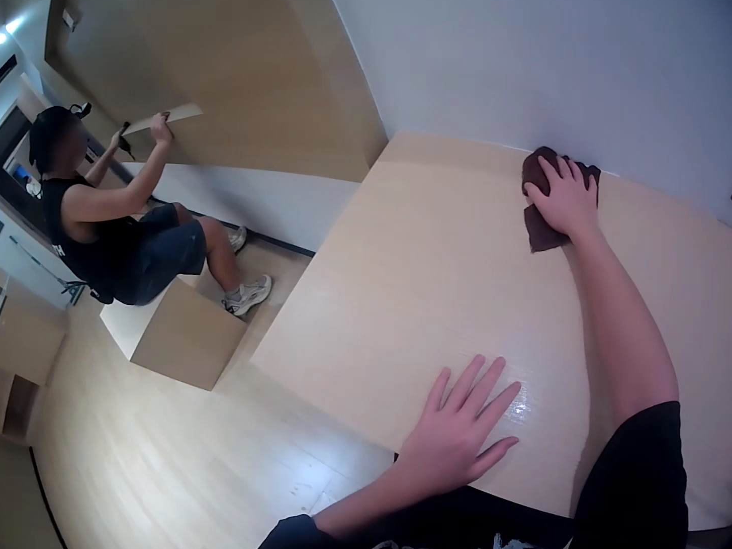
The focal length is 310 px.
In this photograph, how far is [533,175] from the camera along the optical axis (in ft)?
1.306

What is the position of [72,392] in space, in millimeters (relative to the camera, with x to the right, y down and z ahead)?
(-1787, 772, 1161)

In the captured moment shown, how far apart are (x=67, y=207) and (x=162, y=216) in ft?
1.775

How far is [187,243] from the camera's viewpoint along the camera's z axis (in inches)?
38.42

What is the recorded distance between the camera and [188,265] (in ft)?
3.281

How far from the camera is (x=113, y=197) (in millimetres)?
654

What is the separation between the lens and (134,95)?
104.9 cm

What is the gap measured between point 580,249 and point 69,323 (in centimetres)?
294.0

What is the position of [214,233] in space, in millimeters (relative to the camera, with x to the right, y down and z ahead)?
(-552, -149, 1039)

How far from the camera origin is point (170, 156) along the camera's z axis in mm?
1021

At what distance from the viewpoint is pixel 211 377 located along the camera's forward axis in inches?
47.50

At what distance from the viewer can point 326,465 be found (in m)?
0.947

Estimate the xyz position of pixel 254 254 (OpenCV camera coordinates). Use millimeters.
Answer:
(-581, -102, 1559)

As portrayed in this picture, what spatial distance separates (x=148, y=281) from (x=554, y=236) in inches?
45.65

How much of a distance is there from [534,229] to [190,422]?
1421 mm

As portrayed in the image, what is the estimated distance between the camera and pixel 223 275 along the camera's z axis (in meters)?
1.127
